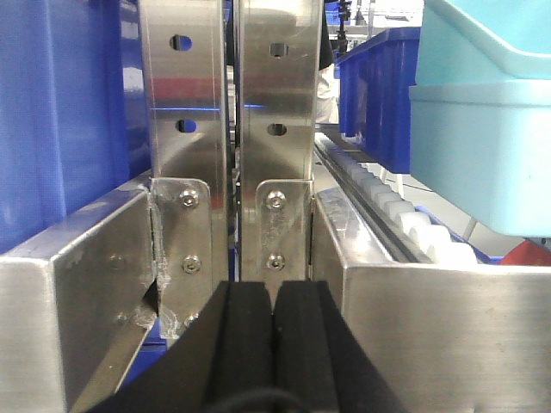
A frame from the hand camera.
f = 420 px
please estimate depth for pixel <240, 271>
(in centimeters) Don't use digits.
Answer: twenty-nine centimetres
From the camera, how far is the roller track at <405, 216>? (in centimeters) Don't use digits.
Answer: thirty-nine centimetres
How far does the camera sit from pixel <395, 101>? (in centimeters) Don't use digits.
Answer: forty-nine centimetres
